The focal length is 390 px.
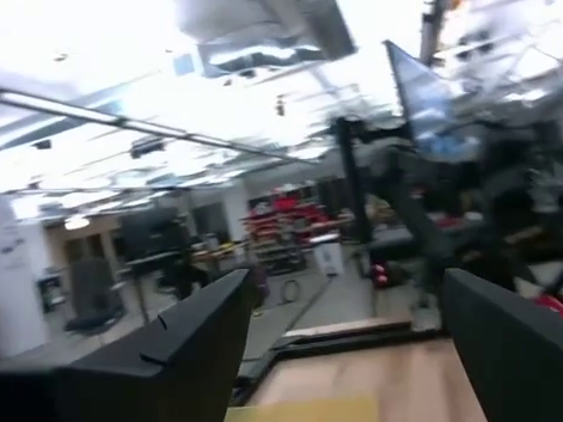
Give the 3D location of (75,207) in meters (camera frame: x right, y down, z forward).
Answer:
(-2.975, -0.051, 5.874)

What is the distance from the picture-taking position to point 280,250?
5743 mm

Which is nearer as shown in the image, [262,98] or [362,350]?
[362,350]

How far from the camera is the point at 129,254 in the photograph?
15.619 ft

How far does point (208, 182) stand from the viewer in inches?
230.89

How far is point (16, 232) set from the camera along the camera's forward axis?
5750mm

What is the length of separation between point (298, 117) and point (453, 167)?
5181mm

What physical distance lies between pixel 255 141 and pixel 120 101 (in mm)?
1962

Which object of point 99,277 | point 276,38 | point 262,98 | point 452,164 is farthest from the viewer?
point 262,98

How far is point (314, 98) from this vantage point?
18.040ft

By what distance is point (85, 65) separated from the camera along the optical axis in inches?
152.87

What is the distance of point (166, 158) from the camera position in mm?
5847

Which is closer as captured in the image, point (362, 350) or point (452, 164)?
point (452, 164)

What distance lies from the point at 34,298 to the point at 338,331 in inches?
240.35

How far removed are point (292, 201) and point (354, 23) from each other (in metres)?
2.702

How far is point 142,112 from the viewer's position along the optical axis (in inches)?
197.17

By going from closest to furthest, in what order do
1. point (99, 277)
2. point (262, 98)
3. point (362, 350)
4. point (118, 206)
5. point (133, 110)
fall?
point (362, 350)
point (99, 277)
point (133, 110)
point (262, 98)
point (118, 206)

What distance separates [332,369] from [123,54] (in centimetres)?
397.5

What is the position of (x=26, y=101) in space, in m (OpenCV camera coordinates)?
(-2.533, -1.099, 4.076)

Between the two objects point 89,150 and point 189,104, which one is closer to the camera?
point 189,104

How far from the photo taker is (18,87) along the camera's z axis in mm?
4018

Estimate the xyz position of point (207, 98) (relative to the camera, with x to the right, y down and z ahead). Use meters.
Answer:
(-0.931, -1.431, 5.035)

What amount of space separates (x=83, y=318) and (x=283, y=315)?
84.01 inches
